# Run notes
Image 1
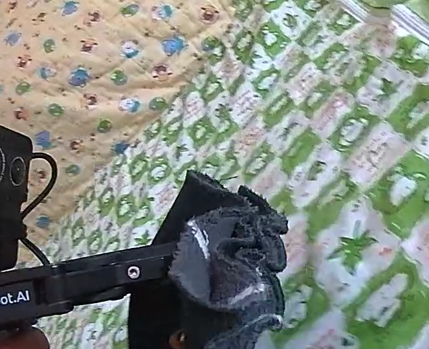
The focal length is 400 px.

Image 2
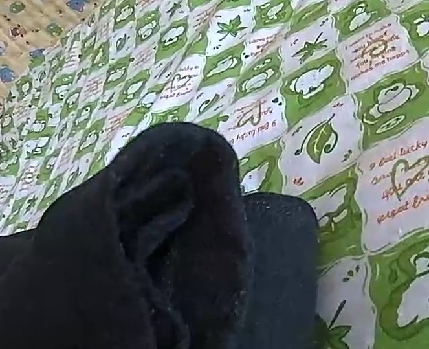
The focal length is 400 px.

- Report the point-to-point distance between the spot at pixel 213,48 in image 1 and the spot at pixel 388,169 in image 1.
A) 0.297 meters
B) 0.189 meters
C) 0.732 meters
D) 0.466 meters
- D
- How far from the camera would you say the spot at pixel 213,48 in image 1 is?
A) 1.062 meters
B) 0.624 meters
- B
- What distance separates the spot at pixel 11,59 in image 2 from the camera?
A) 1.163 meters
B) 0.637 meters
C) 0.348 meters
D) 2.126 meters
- B
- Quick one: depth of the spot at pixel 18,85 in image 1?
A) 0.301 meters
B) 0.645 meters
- B
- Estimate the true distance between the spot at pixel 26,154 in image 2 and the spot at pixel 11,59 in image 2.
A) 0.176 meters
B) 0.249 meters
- B
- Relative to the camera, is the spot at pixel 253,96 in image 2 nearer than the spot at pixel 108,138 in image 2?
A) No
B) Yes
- B
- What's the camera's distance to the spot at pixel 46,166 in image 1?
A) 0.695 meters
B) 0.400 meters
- A
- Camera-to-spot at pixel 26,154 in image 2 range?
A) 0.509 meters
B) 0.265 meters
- A
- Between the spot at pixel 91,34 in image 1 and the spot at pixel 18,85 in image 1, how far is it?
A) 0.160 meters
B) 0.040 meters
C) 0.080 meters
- A
